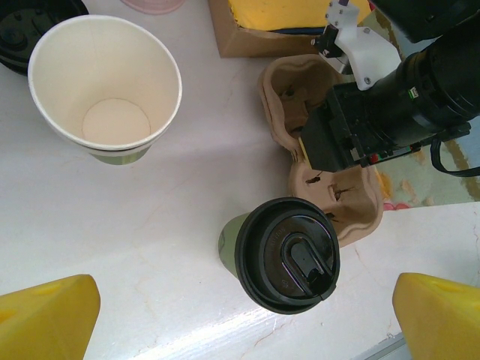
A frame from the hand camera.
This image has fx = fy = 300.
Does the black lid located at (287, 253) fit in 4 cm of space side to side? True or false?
False
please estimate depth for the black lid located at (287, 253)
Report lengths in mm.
216 mm
